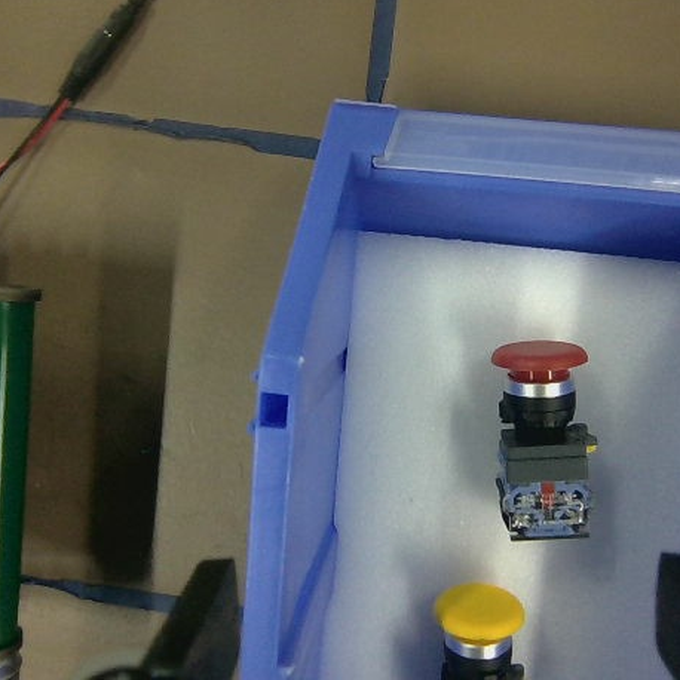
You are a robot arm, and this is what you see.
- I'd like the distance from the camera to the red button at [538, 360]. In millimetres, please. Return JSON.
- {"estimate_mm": 273}
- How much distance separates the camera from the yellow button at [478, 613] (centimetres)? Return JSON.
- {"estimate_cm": 29.2}
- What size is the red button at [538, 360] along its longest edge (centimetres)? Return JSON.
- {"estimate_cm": 3.9}
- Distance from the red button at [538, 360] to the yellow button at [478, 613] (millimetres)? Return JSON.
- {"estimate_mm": 112}
